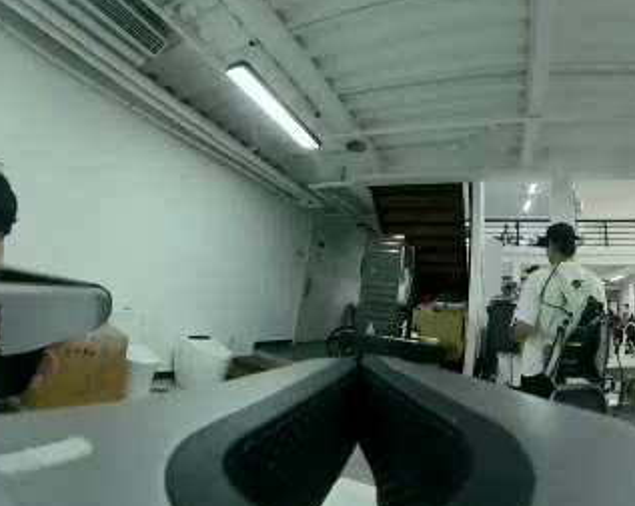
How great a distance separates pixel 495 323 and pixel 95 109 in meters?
4.236

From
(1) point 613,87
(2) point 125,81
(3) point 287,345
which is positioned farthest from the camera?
(3) point 287,345

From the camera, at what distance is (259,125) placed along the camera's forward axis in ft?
9.989

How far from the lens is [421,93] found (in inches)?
86.45

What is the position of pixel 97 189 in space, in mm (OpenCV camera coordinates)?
(-1861, -476, 2270)

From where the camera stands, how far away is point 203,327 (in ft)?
10.721

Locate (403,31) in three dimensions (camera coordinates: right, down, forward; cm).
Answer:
(53.4, -145.4, 160.4)

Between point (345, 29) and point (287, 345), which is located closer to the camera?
point (345, 29)

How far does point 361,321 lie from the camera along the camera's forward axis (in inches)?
135.38

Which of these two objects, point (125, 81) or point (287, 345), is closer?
point (125, 81)

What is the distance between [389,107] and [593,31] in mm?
1744

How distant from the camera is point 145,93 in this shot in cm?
217.9

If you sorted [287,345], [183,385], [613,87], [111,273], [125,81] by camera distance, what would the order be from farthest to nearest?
1. [287,345]
2. [183,385]
3. [111,273]
4. [125,81]
5. [613,87]

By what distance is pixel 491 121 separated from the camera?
6.560 feet

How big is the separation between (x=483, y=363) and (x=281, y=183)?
121.71 inches

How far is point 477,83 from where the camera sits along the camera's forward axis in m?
1.898

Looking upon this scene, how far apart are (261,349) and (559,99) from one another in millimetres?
4330

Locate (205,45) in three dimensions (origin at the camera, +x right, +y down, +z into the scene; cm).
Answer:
(-92.1, -156.5, 197.6)

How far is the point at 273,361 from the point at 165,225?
2034 millimetres

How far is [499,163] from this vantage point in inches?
107.62

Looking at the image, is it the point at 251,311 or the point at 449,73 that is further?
the point at 251,311

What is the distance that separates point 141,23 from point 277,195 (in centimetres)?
282.2

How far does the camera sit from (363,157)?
10.516ft
